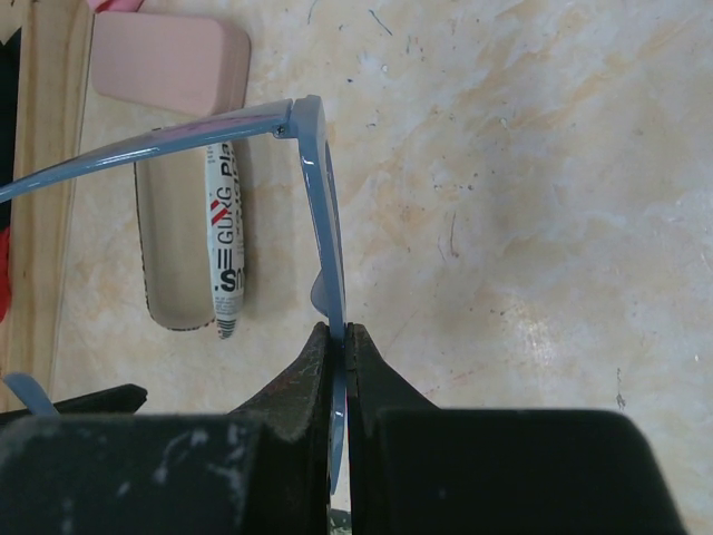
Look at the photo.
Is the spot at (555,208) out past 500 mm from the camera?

No.

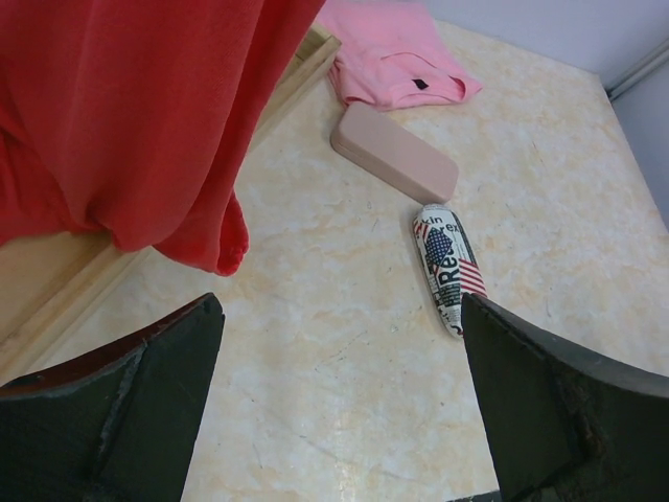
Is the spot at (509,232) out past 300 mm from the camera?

Yes.

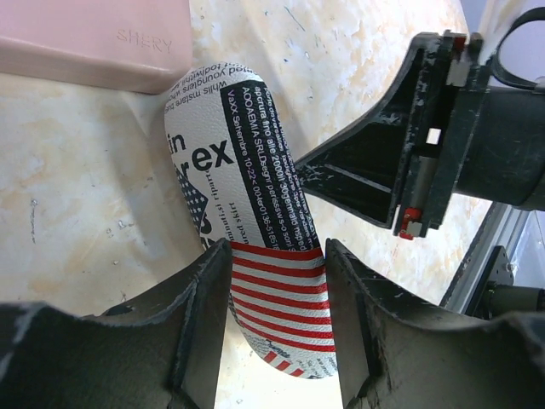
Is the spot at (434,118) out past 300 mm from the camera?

No.

